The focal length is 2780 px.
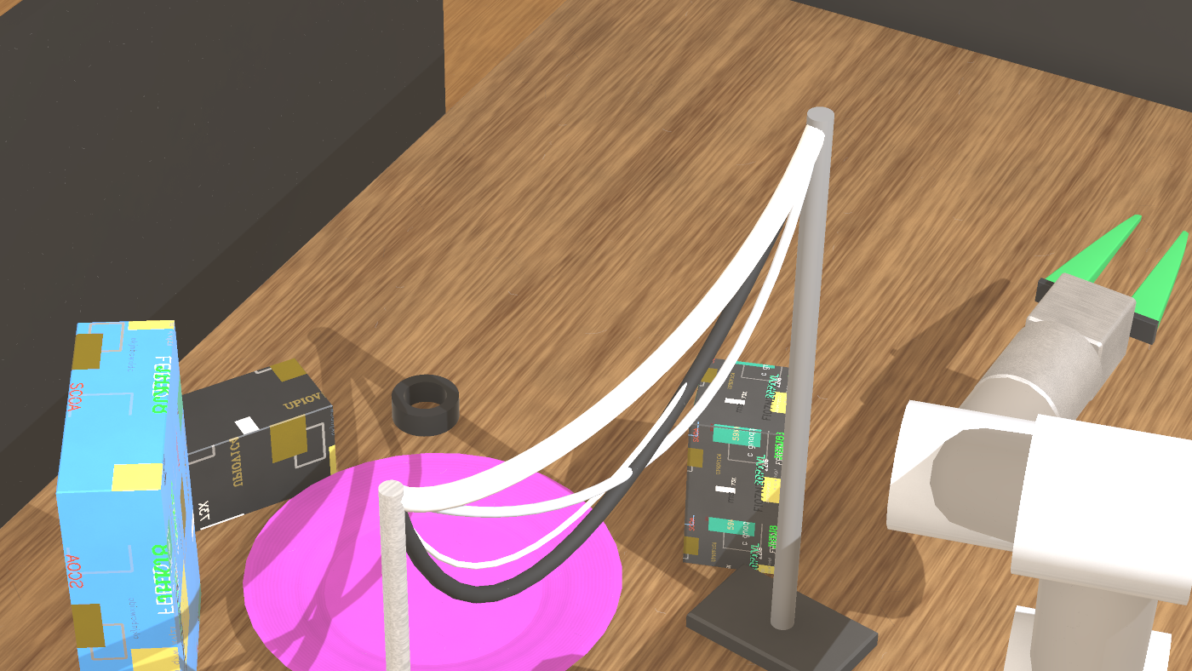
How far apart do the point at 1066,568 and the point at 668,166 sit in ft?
3.176

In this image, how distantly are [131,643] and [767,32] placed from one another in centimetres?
102.6

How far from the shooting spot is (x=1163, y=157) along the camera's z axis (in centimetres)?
236.5

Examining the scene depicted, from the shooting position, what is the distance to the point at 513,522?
1971 mm

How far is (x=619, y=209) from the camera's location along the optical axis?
2292 mm

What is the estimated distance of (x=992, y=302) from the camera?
219.7 cm

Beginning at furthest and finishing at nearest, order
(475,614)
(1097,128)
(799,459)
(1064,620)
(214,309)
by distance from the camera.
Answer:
(214,309)
(1097,128)
(475,614)
(799,459)
(1064,620)

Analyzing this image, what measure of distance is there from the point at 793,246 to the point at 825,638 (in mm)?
473

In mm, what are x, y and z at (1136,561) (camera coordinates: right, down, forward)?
(275, 115, 1413)

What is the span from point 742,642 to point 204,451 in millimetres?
396

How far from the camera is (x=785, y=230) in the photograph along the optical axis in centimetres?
165.7

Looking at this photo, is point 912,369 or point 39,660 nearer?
point 39,660

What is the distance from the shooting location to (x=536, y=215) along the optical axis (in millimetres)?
2284

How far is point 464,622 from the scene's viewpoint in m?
1.894

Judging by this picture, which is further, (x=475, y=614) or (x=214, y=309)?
(x=214, y=309)

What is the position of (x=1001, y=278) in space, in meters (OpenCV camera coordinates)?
(0.325, -0.045, 2.223)

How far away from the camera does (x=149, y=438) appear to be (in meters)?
1.678
